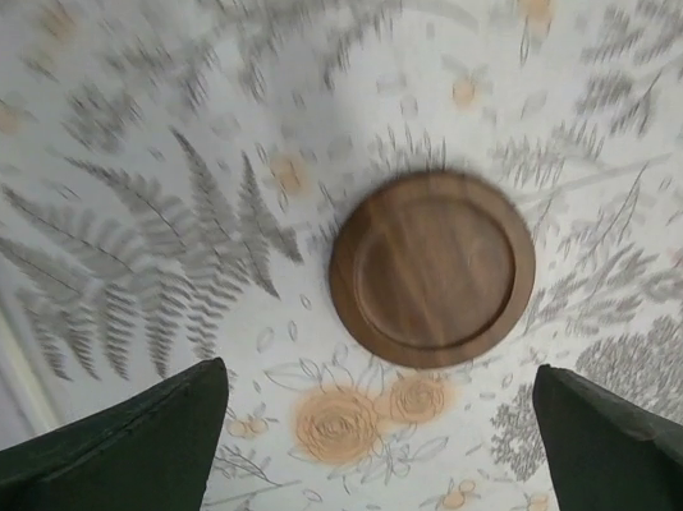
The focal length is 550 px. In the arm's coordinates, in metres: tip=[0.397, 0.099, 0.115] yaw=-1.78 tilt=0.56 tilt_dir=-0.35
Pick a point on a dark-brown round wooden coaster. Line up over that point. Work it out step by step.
Dark-brown round wooden coaster: at (430, 274)
Where the gripper would land: (367, 287)
Offset right in the picture ≈ 0.027 m
Offset up in the picture ≈ 0.006 m
Picture right, in the arm's axes = (cos(yaw), sin(yaw)) = (cos(-1.78), sin(-1.78)) = (-0.208, -0.978)
Picture up, in the arm's axes = (-sin(yaw), cos(yaw)) = (0.978, -0.208)
Move = offset right × picture right + offset up × picture up = 0.027 × (-0.208, -0.978) + 0.006 × (0.978, -0.208) = (0.000, -0.028) m
Goal = tip + move = (0.397, 0.099) + (0.000, -0.028) = (0.397, 0.071) m
Length of the move = √(0.000² + (-0.028)²) = 0.028 m
Already lined up (within 0.02 m)? 0.028 ≥ 0.02, so no
